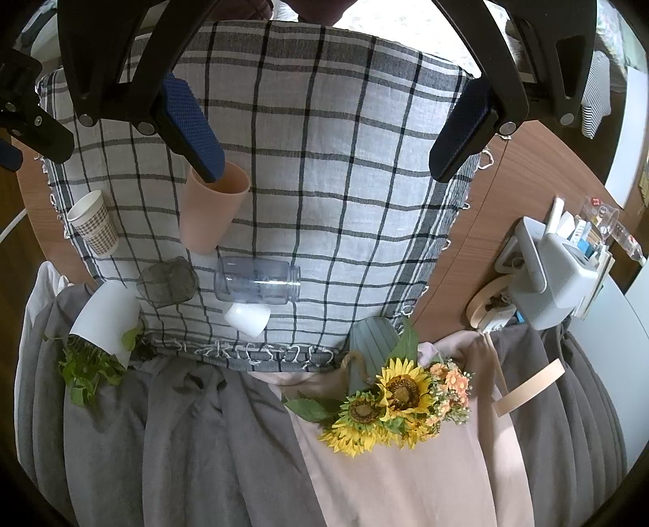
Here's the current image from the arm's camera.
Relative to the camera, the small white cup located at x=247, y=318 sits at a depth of 38.6 cm.
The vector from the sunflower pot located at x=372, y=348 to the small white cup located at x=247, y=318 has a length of 23.6 cm.
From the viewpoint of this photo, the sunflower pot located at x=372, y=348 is 44.1 cm away.
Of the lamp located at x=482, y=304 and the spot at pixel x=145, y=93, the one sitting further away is the lamp located at x=482, y=304.
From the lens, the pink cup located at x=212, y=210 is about 24.8 cm away.
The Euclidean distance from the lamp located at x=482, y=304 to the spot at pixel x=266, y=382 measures 55.8 cm.
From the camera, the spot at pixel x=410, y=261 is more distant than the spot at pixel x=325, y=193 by 9.1 cm.
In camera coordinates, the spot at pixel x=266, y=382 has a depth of 55.2 cm.
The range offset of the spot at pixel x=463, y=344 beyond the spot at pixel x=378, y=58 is 40.8 cm.
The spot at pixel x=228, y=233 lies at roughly 34.5 cm from the camera.
